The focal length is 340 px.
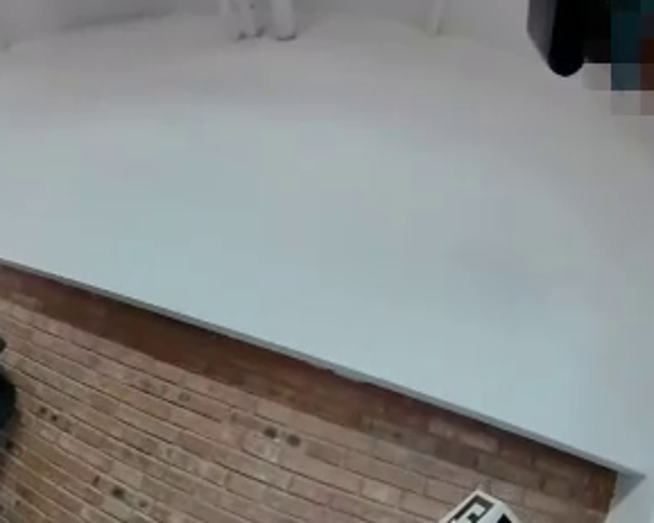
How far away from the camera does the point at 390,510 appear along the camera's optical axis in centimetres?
77.7

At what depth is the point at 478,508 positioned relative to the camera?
250 millimetres

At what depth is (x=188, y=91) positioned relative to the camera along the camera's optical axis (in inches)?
54.07

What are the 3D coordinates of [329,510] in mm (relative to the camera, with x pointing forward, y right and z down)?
(767, 30, 666)

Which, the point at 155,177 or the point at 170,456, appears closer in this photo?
the point at 170,456

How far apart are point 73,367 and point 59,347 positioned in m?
0.108

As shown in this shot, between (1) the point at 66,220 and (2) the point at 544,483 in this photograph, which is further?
(1) the point at 66,220

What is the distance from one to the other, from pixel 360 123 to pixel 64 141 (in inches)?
48.27

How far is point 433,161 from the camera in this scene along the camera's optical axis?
1.196 m

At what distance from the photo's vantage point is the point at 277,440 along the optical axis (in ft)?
2.808

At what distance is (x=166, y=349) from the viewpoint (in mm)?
971

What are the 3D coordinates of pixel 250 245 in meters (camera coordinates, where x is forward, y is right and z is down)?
(1.002, -0.221, -0.051)

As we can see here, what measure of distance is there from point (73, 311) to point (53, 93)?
4.239 feet

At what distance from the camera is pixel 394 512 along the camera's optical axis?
0.774 meters

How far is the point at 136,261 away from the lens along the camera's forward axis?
972 mm

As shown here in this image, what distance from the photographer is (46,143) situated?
1.278 metres

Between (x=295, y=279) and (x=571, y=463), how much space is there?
1.031 metres

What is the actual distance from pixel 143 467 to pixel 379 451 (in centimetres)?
71.0

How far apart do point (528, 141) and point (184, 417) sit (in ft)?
5.153

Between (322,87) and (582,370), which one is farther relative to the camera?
(322,87)

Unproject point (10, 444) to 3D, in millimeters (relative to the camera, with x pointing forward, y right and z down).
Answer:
(761, -1113, 573)
